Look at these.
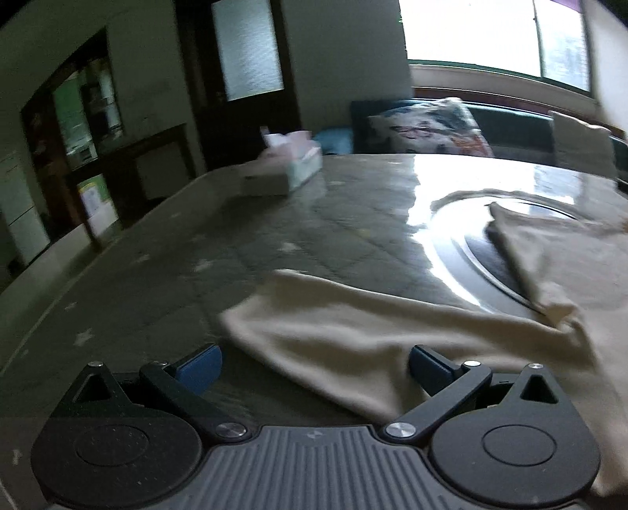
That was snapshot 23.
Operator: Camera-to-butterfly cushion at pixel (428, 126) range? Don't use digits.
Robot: one hundred thirty-four centimetres
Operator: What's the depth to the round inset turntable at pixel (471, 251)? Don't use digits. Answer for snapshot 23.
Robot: twenty-five centimetres
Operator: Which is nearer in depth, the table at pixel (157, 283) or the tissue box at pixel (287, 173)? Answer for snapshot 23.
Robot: the table
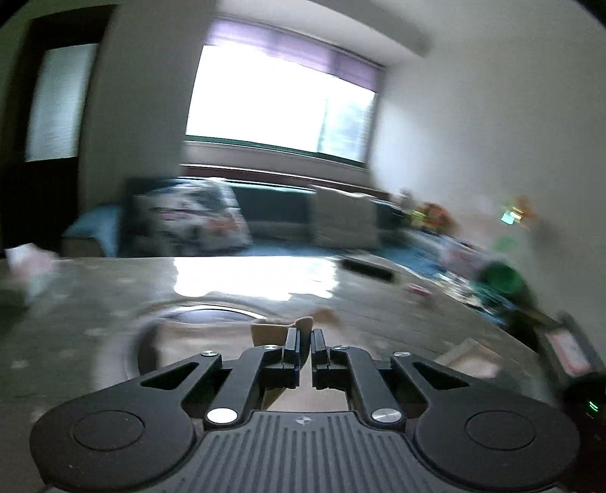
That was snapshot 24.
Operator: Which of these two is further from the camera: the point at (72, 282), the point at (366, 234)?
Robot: the point at (366, 234)
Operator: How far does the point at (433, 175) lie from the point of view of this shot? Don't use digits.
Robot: two hundred thirty-four centimetres
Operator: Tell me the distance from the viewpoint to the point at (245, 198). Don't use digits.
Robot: one hundred ninety-four centimetres
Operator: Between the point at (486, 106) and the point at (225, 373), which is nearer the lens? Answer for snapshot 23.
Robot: the point at (225, 373)
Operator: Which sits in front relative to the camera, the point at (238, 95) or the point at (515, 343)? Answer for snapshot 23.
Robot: the point at (515, 343)
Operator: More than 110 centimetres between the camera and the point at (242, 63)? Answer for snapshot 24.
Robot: yes
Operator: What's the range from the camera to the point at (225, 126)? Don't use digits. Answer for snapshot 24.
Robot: two hundred forty-five centimetres
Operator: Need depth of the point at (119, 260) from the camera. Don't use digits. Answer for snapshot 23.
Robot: thirty-two centimetres
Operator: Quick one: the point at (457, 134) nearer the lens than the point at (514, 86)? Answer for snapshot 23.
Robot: yes
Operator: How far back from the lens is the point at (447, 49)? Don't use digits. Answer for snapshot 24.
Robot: one hundred eighty-nine centimetres
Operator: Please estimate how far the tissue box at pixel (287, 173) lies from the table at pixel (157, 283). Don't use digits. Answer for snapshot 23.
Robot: twenty-two centimetres
